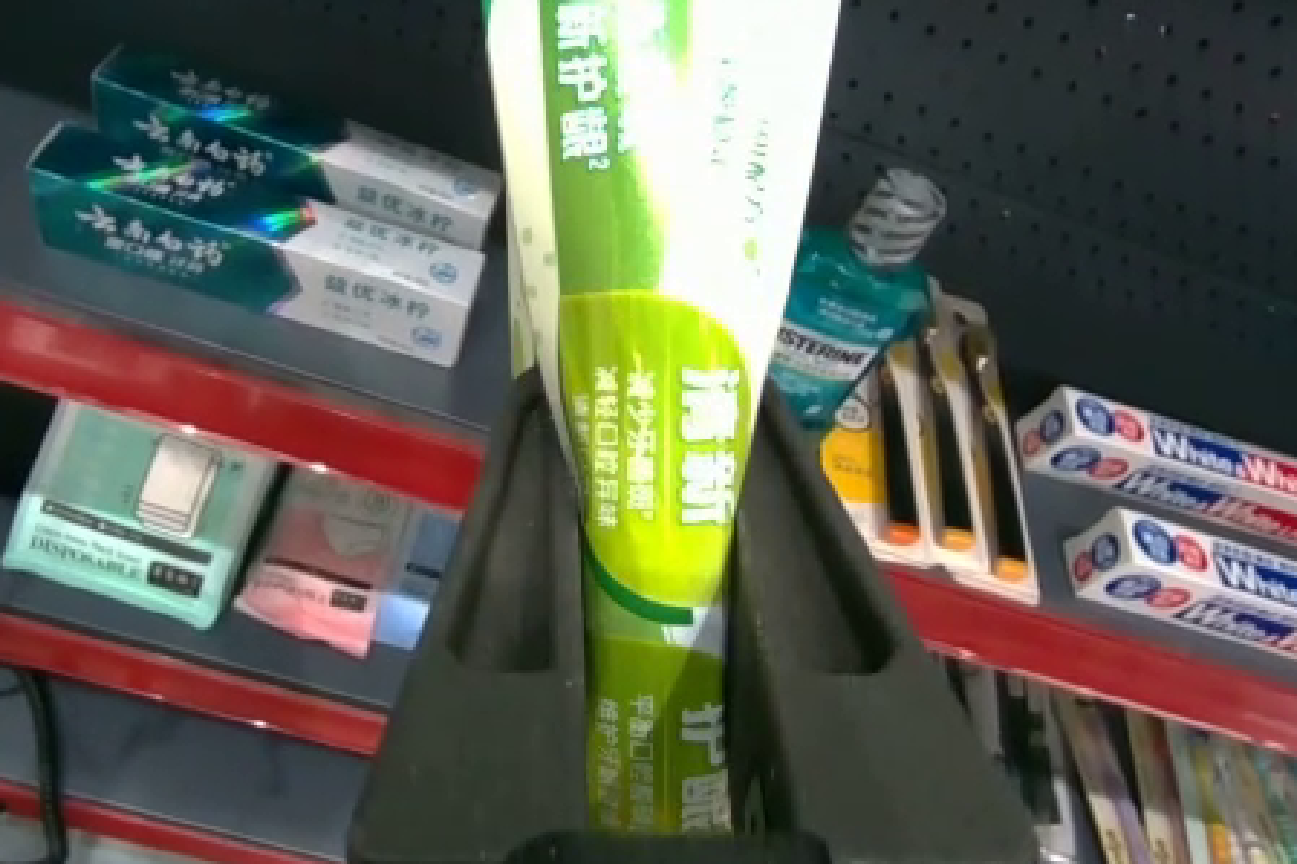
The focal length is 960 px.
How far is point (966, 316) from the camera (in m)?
0.651
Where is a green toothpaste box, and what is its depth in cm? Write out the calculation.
Pixel: (145, 495)
Edge pixels: (30, 478), (245, 545)
Size in pixels = sqrt((245 - 30)^2 + (545 - 478)^2) = 225 px
True size: about 18.1 cm
Distance = focal length * true size / size in pixels = 960 * 18.1 / 225 = 77.2 cm
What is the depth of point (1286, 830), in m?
0.935
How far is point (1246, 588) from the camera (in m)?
0.504
